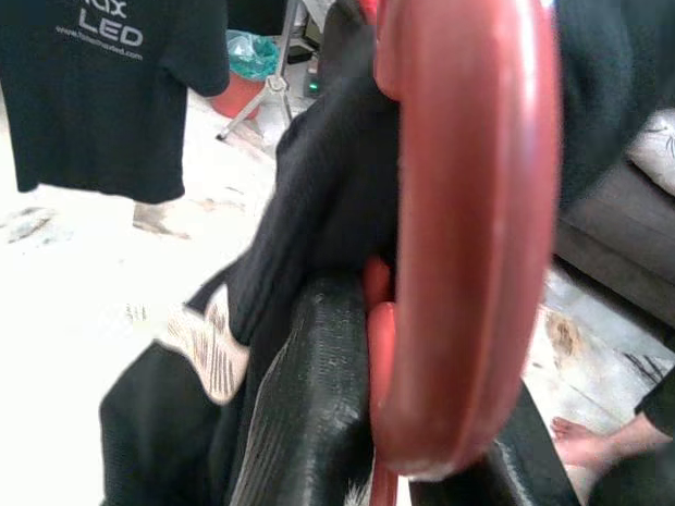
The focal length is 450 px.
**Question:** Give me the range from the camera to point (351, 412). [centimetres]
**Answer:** 5.6 cm.

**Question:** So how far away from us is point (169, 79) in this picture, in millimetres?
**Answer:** 763 mm.

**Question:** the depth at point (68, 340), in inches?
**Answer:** 34.6 in.

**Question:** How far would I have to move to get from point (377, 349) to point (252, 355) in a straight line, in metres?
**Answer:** 0.042 m.

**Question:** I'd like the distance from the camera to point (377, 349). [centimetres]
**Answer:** 6.4 cm.

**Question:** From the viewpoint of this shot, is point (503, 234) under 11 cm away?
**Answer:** Yes.

